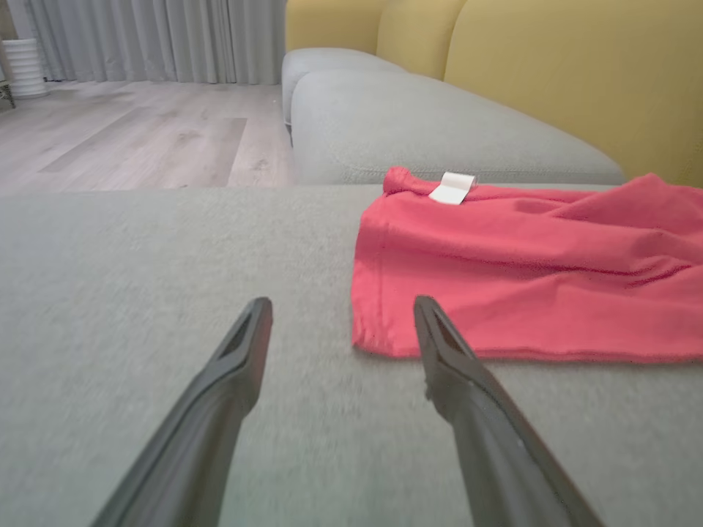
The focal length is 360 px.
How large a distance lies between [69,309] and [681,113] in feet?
2.86

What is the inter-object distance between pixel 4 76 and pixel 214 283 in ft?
9.61

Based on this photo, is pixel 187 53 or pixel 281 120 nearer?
pixel 281 120

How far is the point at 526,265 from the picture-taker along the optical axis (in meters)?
0.22

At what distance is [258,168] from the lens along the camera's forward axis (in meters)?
1.44

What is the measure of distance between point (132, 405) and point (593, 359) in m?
0.21

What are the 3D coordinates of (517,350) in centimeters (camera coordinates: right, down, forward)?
(8.0, 4.2, 17.2)

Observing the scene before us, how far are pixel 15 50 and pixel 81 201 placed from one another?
2.96 m

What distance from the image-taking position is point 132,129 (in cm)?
179.0

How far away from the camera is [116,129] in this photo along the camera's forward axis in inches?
70.59

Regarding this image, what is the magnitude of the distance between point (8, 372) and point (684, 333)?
338 mm

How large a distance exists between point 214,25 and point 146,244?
11.336 ft

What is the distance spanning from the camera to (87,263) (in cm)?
22.4

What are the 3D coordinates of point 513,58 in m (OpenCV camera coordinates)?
(0.466, -0.591, 1.046)

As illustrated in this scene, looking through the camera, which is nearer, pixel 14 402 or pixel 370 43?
pixel 14 402

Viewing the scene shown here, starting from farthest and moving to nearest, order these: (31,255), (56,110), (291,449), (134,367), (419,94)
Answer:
(56,110)
(419,94)
(31,255)
(134,367)
(291,449)

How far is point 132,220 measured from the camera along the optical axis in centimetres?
27.7

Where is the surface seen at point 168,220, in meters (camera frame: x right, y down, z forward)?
(-0.145, -0.034, 0.280)

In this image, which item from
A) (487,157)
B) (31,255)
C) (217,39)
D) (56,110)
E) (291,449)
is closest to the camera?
(291,449)

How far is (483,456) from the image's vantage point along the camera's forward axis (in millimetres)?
64

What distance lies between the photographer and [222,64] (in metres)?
3.08

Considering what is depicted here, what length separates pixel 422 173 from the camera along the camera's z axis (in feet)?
1.81

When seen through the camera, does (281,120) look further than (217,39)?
No
